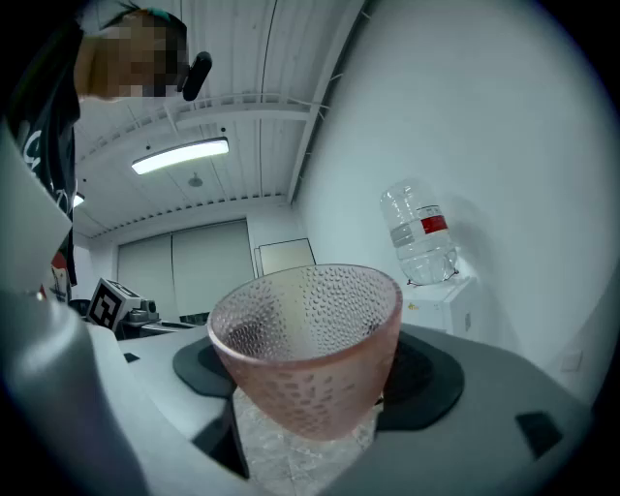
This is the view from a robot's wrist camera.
Prompt: Tell me how far into the scene pixel 287,220 sits, measured from the camera. [meters]
Response: 2.87

Prompt: Depth to pixel 225,283, please. [meters]
Response: 2.42

Prompt: checking depth order, pixel 278,211 or pixel 349,255 nearer the camera?
Response: pixel 349,255

Prompt: Estimate how far from the lens pixel 262,135 is. [meters]
Response: 1.62

Prompt: Please report the distance between the lens and pixel 362,152. [meters]
Response: 1.01

Prompt: How far is pixel 301,207 from me, looking through this camera in meters?
Response: 2.69

Prompt: Determine the distance from pixel 287,220 to pixel 301,207. [meters]
Response: 0.41

